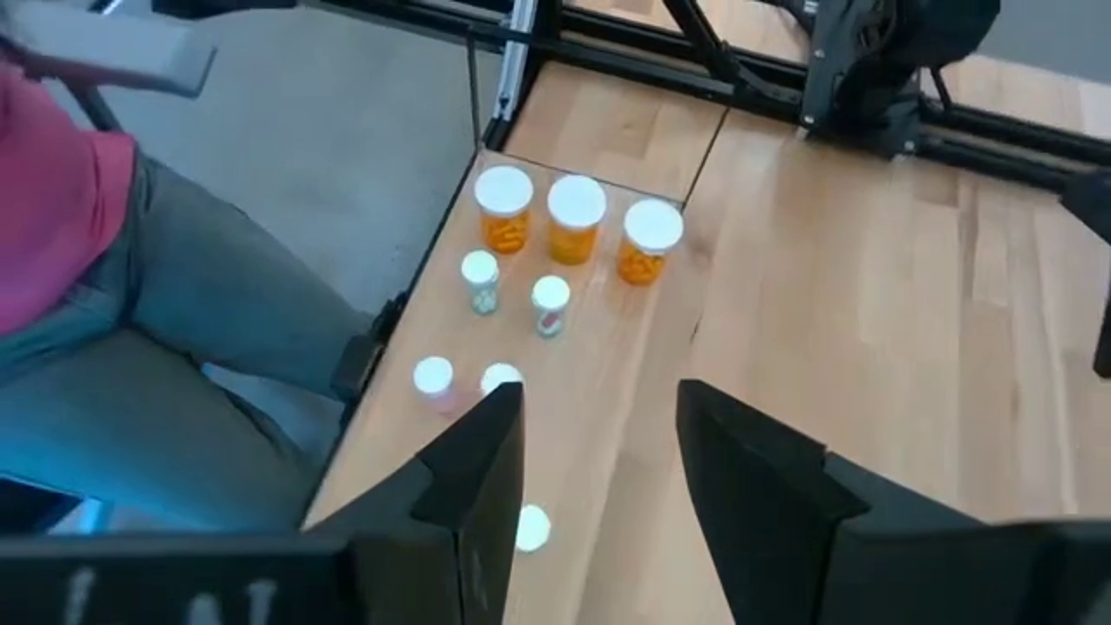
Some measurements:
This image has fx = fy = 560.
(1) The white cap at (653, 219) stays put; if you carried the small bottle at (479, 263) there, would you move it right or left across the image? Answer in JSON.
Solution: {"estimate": "right"}
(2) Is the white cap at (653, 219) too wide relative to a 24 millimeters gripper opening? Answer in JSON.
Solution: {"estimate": true}
